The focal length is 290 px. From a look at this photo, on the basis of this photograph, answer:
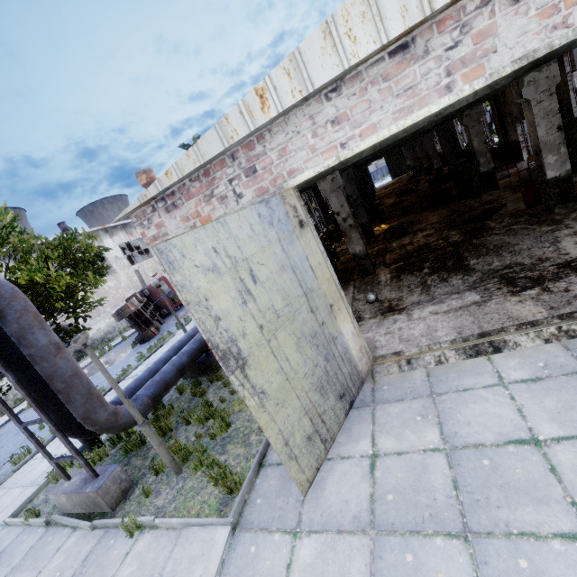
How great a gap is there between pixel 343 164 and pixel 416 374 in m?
7.27

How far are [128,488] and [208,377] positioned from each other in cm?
371

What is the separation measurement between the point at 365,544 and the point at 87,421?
5.70m

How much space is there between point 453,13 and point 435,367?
17.1 ft

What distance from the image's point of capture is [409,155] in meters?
39.7

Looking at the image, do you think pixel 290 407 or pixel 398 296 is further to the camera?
pixel 398 296

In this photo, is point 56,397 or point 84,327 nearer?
point 56,397

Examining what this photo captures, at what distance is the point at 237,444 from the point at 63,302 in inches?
231

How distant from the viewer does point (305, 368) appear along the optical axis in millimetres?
4422

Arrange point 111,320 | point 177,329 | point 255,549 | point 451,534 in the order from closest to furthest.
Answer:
point 451,534
point 255,549
point 177,329
point 111,320

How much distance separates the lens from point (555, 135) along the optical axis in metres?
7.94

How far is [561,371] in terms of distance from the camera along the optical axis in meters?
4.09

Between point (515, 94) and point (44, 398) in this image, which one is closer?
point (44, 398)

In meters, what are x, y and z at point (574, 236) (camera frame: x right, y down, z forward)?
(6.89, -1.25, 6.94)

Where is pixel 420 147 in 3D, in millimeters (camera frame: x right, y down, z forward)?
(13269, -14175, 28984)

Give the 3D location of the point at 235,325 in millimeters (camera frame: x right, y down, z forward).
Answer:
(-664, 460, 3633)

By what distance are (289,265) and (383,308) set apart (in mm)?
4433

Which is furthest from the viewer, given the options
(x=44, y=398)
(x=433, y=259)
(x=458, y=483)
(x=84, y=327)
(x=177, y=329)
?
(x=177, y=329)

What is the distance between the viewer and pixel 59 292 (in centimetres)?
765

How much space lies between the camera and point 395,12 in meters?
3.62

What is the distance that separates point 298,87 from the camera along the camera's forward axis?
166 inches

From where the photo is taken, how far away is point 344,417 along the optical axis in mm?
4930

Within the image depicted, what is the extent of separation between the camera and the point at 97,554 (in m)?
4.87
